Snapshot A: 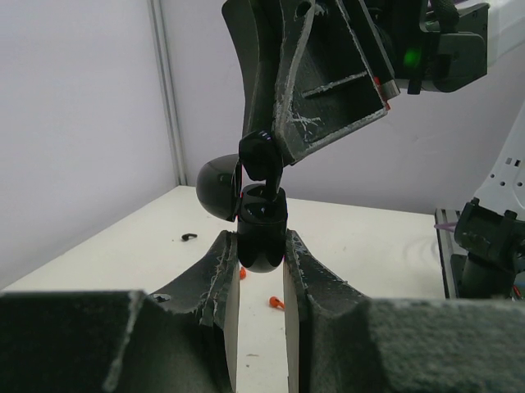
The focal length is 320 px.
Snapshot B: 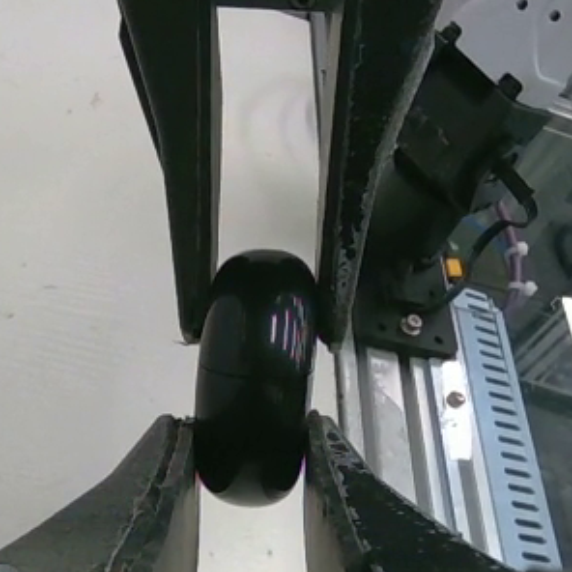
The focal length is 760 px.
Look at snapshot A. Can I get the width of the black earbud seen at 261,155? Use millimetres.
16 mm.

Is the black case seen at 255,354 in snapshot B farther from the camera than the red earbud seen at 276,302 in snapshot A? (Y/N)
N.

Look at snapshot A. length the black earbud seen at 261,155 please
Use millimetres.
24 mm.

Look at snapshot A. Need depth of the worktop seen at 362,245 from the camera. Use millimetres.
626 mm.

